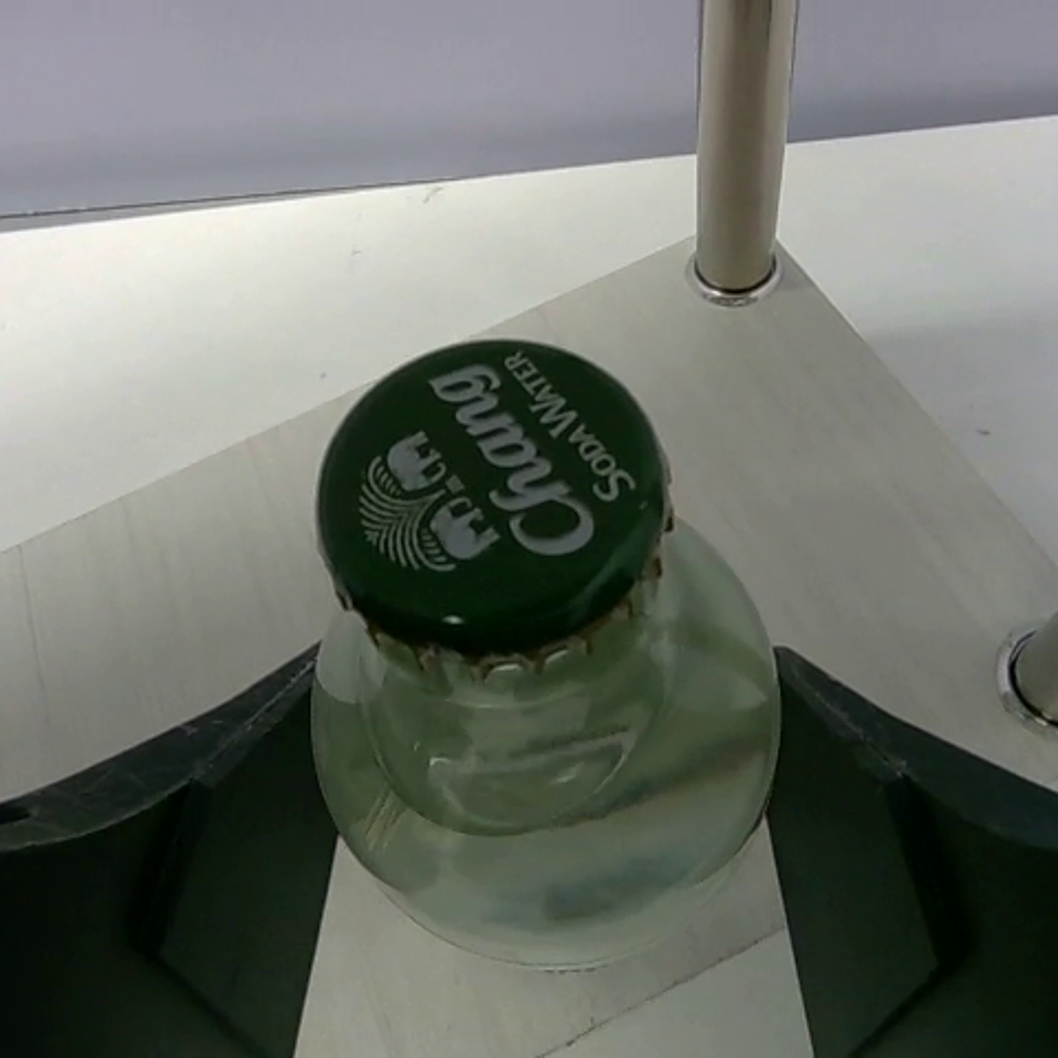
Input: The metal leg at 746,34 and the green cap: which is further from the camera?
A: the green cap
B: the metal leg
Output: B
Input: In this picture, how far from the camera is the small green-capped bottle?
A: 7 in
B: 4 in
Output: B
